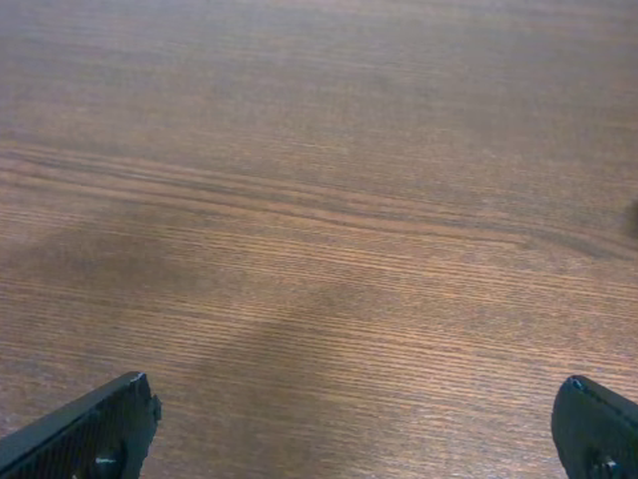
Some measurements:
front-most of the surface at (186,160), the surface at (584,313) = The surface at (584,313).
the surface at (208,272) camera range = 24.6 cm.
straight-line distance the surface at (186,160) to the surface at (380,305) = 16.6 cm.
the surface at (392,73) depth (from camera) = 36.5 cm.
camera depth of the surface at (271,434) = 19.4 cm.
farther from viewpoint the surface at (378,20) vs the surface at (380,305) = The surface at (378,20).
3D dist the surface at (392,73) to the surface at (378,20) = 9.3 cm.
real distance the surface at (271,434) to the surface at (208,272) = 9.5 cm.
